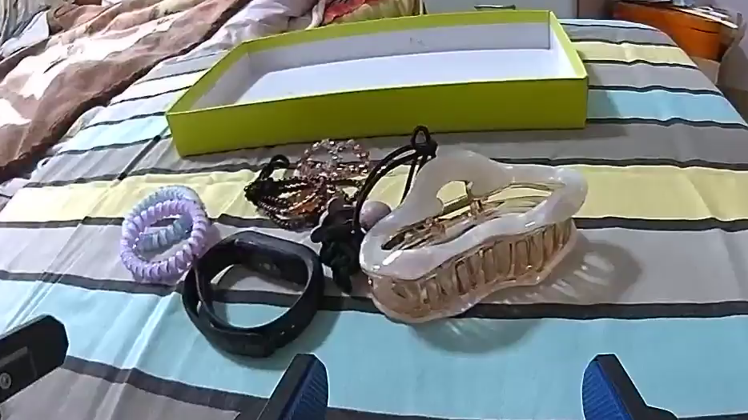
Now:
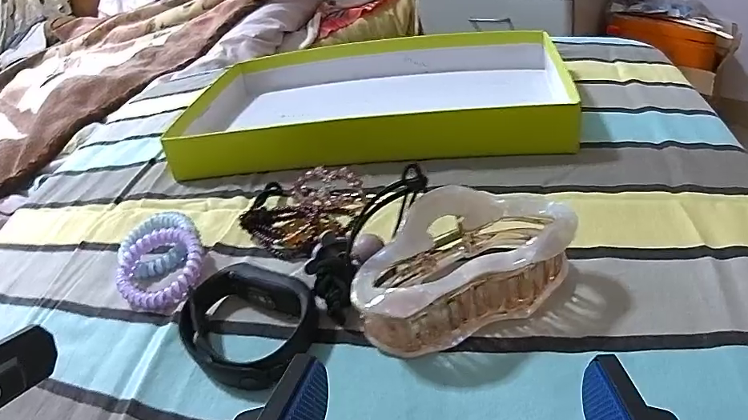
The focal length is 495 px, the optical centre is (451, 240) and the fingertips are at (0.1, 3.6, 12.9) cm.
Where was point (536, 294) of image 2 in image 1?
[545, 260]
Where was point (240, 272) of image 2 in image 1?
[246, 240]
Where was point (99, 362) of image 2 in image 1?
[101, 333]
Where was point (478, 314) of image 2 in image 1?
[487, 280]
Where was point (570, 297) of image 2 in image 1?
[580, 265]
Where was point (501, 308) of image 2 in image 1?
[510, 274]
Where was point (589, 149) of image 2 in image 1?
[596, 124]
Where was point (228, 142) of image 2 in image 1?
[234, 116]
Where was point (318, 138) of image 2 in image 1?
[324, 111]
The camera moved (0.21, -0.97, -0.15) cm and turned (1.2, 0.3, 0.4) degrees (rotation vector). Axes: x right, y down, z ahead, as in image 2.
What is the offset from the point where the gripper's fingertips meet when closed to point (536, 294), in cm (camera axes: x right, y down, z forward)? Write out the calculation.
Match in image 1: (545, 260)
Lens distortion: small
Without the rotation = (545, 260) rotated by (-1.2, -0.3, -0.4) degrees = (543, 270)
Shift in y = 270 − 294 = -24 px
Pixels from centre = 270 − 240 = 30 px
Depth = (focal length × move down − pixels from centre × move ahead) / shift = (495 × (-0.97) − 30 × (-0.15)) / (-24) = (-480.15 − (-4.5)) / (-24) = -475.65 / (-24) = 19.8 cm
Right of the camera = (x − centre x) × depth / focal length = (536 − 451) × 19.8 / 495 = 3.4 cm
Down from the camera = (y − centre y) × depth / focal length = (294 − 240) × 19.8 / 495 = 2.2 cm
From the fingertips = (right, down, depth) − fingertips = (3.4, 2.2, 19.8) − (0.1, 3.6, 12.9) = (3.3, -1.4, 6.9) cm
Would closing now pinch that exact spot? no
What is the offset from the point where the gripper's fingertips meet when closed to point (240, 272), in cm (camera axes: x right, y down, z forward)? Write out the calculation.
Match in image 1: (246, 240)
Lens distortion: too large to triangulate
Depth by eye ≈ 20.7 cm
Right of the camera ≈ -9.5 cm
Down from the camera ≈ 1.4 cm
From the fingertips = (right, down, depth) − fingertips = (-9.5, 1.4, 20.7) − (0.1, 3.6, 12.9) = (-9.6, -2.2, 7.8) cm
Would closing now pinch that exact spot? no
